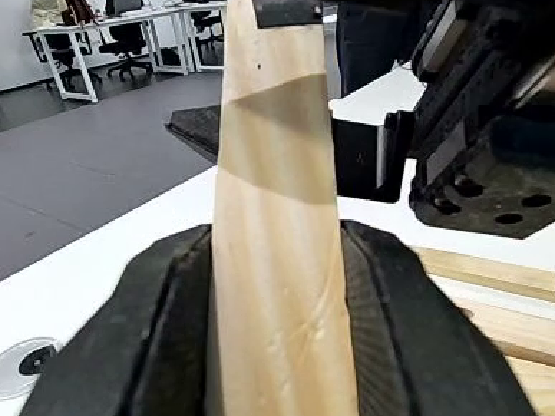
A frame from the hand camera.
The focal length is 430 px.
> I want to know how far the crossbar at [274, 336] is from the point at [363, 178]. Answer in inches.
~2.9 in.
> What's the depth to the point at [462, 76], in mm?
~113 mm.
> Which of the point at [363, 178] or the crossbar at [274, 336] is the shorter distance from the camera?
The crossbar at [274, 336].
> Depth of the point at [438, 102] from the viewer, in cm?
~12.4 cm.
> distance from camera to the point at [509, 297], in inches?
~11.8 in.
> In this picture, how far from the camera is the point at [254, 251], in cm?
~8.9 cm.
